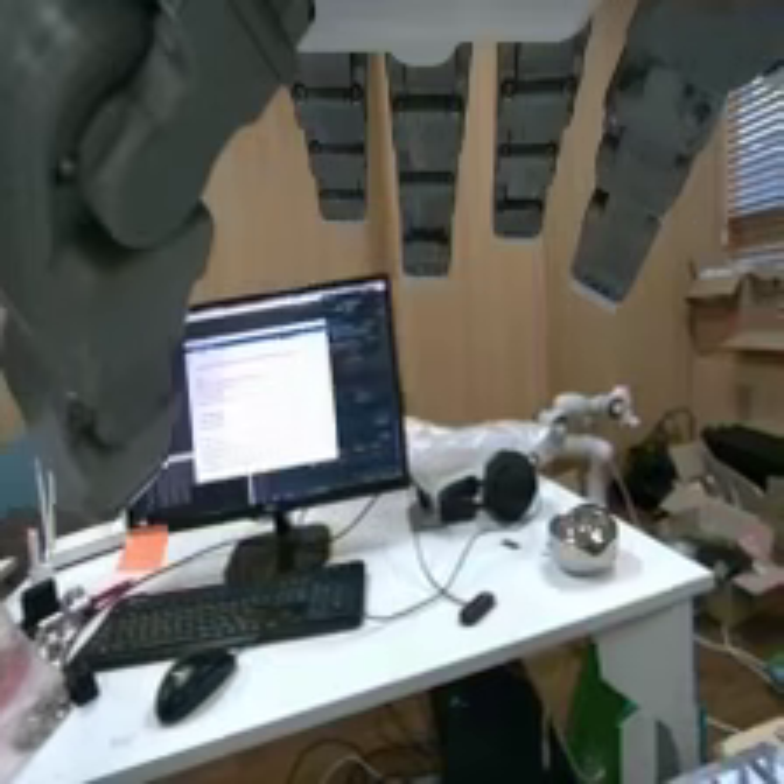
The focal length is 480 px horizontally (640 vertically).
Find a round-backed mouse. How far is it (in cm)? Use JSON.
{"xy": [197, 684], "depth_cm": 61.6}
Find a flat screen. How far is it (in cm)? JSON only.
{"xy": [264, 404], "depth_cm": 93.6}
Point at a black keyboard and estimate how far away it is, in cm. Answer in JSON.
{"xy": [229, 614], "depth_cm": 77.0}
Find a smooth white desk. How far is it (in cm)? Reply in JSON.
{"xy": [393, 673], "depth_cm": 62.2}
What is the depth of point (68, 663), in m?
0.707
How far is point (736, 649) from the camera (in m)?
1.717
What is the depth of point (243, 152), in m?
2.419
